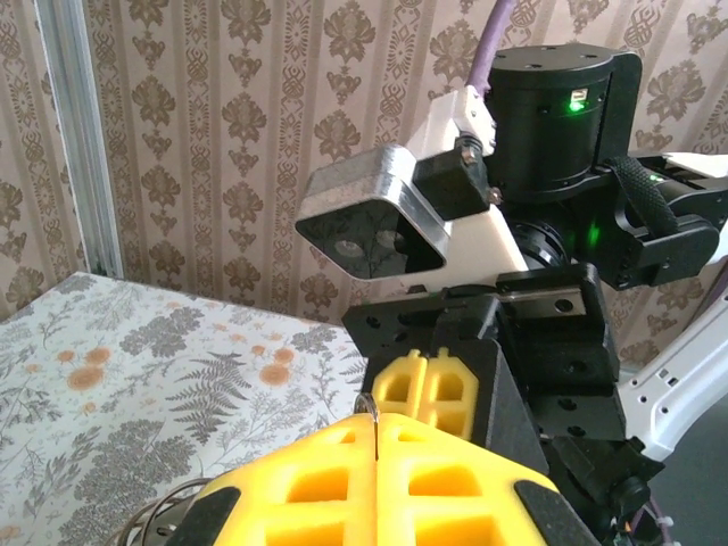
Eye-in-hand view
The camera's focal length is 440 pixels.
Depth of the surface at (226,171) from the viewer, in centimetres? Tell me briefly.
The depth of the surface at (226,171) is 69.2 centimetres.

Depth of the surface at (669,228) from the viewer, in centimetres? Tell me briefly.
The depth of the surface at (669,228) is 21.8 centimetres.

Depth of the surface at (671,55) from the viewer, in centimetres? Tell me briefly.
The depth of the surface at (671,55) is 53.6 centimetres.

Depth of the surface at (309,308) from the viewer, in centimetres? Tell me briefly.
The depth of the surface at (309,308) is 79.8 centimetres.

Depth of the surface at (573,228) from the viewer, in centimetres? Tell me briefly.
The depth of the surface at (573,228) is 24.1 centimetres.

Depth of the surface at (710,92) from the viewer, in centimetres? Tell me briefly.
The depth of the surface at (710,92) is 55.0 centimetres.

